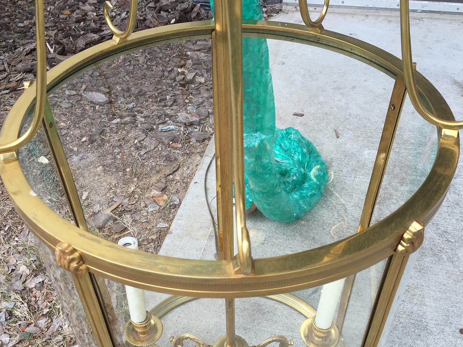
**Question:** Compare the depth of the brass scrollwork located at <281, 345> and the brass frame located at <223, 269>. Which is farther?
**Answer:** The brass scrollwork

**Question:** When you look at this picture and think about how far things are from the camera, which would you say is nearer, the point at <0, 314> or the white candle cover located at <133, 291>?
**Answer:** The white candle cover located at <133, 291>

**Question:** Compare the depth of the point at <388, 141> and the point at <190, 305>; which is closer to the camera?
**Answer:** The point at <388, 141>

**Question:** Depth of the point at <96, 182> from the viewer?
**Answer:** About 85.1 cm

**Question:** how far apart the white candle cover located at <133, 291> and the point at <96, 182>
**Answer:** About 14.7 cm

